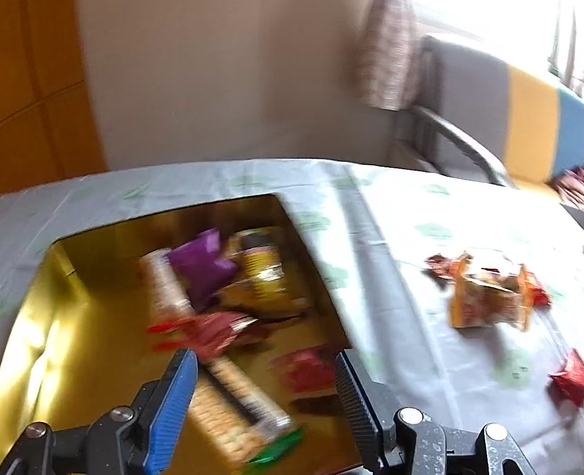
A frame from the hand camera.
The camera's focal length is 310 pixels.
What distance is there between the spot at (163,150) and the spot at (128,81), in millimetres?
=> 392
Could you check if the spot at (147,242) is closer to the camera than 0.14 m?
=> No
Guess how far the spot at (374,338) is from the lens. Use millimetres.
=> 248
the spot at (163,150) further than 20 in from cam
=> Yes
